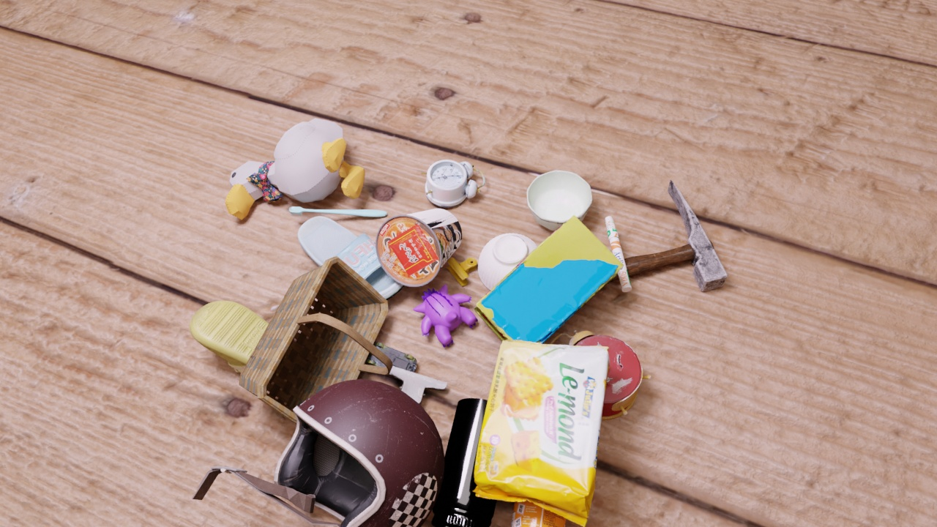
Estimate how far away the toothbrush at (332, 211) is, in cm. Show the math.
Edge pixels: (288, 210), (387, 214)
Physical span across the view ≈ 18.5 cm
Span in the image = sqrt((387 - 288)^2 + (214 - 210)^2) = 99 px
Focal length ≈ 670 px
Depth = focal length * physical span / span in the image = 670 * 18.5 / 99 = 125.2 cm
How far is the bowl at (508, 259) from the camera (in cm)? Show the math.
Edge pixels: (482, 282), (530, 238)
Physical span across the view ≈ 11.3 cm
Span in the image = sqrt((530 - 482)^2 + (282 - 238)^2) = 65 px
Depth = focal length * physical span / span in the image = 670 * 11.3 / 65 = 116.5 cm
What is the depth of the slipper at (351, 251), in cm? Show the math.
Edge pixels: (297, 233), (401, 285)
Physical span across the view ≈ 20.5 cm
Span in the image = sqrt((401 - 297)^2 + (285 - 233)^2) = 116 px
Depth = focal length * physical span / span in the image = 670 * 20.5 / 116 = 118.4 cm
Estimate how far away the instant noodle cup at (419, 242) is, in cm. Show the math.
Edge pixels: (375, 242), (461, 242)
Physical span across the view ≈ 14.6 cm
Span in the image = 461 - 375 = 86 px
Depth = focal length * physical span / span in the image = 670 * 14.6 / 86 = 113.7 cm
